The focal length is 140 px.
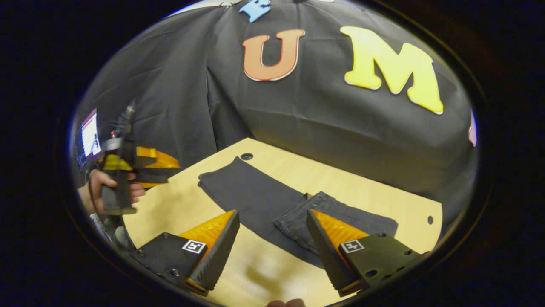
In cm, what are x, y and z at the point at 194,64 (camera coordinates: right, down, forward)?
(-45.3, -60.0, 50.4)

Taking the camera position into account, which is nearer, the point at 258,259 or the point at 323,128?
the point at 258,259

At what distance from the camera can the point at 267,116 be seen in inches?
23.54

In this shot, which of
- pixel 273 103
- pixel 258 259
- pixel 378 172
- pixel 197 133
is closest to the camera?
pixel 258 259

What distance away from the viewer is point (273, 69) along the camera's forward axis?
1.512ft

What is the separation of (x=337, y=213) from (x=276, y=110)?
491 millimetres

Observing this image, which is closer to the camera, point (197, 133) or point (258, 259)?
point (258, 259)

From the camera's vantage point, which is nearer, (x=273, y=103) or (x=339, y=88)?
(x=339, y=88)

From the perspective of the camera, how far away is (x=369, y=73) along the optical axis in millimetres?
270

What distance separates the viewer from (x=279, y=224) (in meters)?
0.267

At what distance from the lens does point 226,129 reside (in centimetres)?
80.5

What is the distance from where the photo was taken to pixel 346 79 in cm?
33.1

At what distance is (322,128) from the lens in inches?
18.55

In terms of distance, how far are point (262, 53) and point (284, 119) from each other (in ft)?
1.210

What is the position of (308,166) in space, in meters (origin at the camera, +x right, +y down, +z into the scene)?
(0.139, 0.042, 0.534)

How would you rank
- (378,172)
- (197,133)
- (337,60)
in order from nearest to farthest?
(337,60), (378,172), (197,133)

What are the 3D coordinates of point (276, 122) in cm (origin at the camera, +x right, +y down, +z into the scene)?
(1.2, -17.3, 59.0)

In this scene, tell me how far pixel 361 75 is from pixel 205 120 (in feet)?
2.588

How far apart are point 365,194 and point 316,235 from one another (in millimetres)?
400

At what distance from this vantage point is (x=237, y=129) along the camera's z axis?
0.780 metres

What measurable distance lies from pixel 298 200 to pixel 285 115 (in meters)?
0.382

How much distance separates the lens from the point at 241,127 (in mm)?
760

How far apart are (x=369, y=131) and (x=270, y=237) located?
1.506 feet
